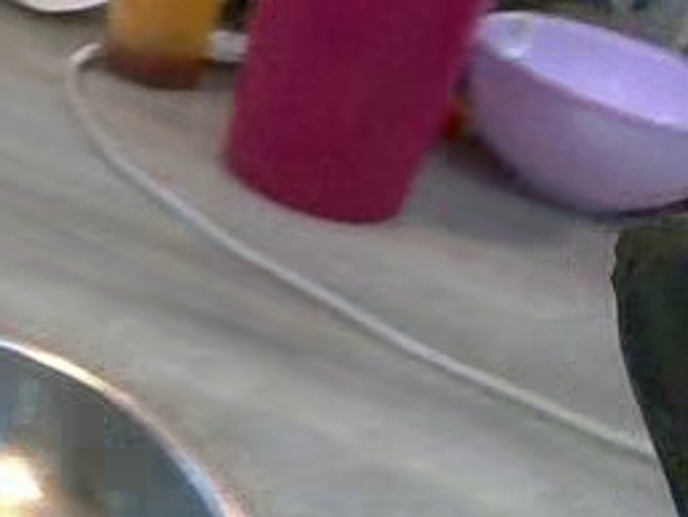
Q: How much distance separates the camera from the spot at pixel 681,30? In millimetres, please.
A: From the lens, the spot at pixel 681,30 is about 609 mm away.
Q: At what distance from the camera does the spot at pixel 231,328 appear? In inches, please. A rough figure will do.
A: The estimated depth of the spot at pixel 231,328 from the camera is 14 in.
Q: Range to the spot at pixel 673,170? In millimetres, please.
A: Relative to the camera, the spot at pixel 673,170 sits at a depth of 484 mm.
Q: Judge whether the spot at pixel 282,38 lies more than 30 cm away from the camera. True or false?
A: true
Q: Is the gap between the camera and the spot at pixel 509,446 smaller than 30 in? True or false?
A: true
